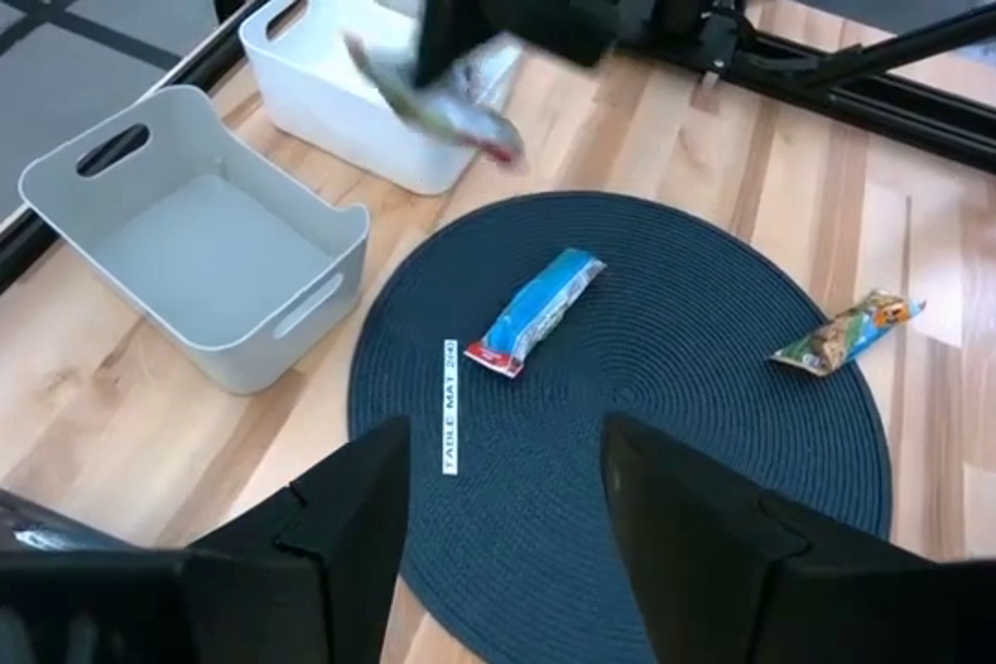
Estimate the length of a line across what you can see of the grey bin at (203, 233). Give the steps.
True size ~ 20.8 cm
Edge pixels: (102, 122), (329, 331)
Size in pixels = sqrt((329 - 102)**2 + (331 - 122)**2) = 309 px
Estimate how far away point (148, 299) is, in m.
0.424
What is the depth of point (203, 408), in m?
0.394
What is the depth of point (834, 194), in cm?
54.8
